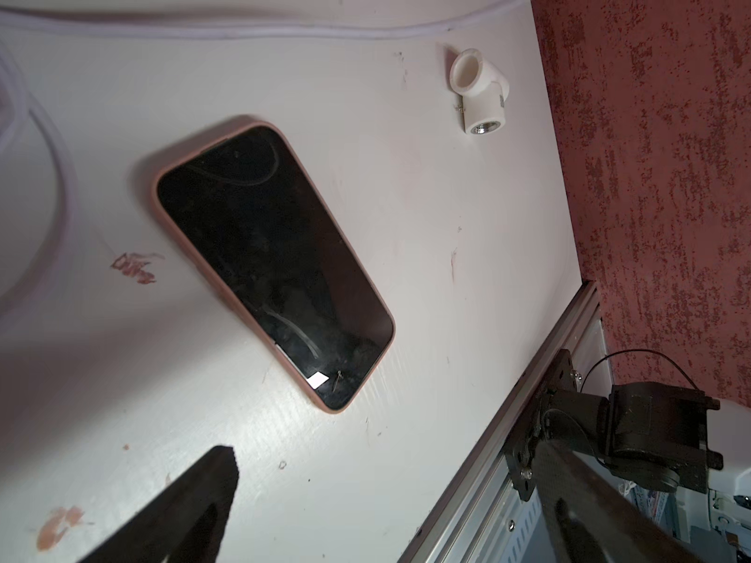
(1) To aim at the phone at pixel (x=237, y=202), where should the TCP go, across and up or down?
Solution: 7.3 centimetres to the left; 4.9 centimetres up
(2) Please tell me the depth of the phone at pixel (x=237, y=202) as seen from the camera.
Solution: 15.6 centimetres
